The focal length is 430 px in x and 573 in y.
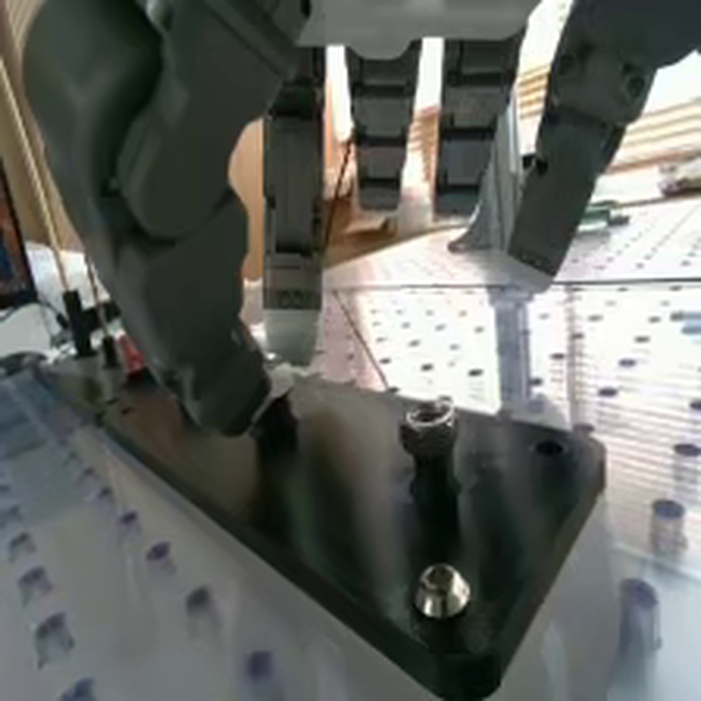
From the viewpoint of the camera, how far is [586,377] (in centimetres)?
15.5

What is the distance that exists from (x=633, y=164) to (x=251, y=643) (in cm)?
250.8

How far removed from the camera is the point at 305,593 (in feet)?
0.30

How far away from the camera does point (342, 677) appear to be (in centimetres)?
7.4

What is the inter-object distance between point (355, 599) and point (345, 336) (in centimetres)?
19.4

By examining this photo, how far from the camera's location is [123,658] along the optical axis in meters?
0.09

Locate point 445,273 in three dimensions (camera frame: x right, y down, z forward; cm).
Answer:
(8.4, -5.2, 39.6)

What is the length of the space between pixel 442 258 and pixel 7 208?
0.88 metres

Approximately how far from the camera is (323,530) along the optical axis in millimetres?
98

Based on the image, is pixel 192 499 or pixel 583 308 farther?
pixel 583 308

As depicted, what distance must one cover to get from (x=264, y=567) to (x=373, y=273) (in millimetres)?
404

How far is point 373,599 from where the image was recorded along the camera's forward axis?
7.9 cm

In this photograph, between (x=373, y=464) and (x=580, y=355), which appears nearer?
(x=373, y=464)

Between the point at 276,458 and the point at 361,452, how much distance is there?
2.7 cm

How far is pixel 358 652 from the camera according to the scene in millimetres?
77

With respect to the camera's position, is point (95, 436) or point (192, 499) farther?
point (95, 436)

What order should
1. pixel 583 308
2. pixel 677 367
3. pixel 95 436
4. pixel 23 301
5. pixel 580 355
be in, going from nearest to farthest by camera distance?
pixel 677 367 → pixel 580 355 → pixel 95 436 → pixel 583 308 → pixel 23 301

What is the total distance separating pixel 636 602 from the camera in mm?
75

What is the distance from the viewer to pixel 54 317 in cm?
102.1

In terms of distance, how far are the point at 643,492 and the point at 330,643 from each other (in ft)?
0.25

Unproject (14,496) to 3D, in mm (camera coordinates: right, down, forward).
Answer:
(-129, 42, 161)

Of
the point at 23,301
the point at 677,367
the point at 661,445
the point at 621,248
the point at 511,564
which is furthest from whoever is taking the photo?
the point at 23,301

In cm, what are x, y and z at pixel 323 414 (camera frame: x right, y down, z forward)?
(-1.1, 1.8, 15.3)
